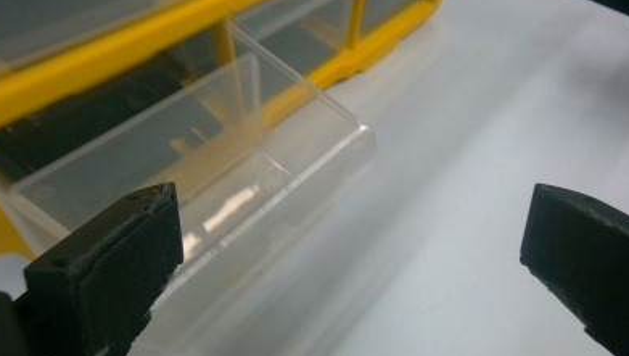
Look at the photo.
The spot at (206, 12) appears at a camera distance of 161 millimetres.
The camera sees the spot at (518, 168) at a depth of 272 millimetres.
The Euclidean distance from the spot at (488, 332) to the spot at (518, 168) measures 134 millimetres.
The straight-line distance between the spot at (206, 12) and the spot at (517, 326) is 243 millimetres.
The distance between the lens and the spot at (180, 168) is 187 millimetres.
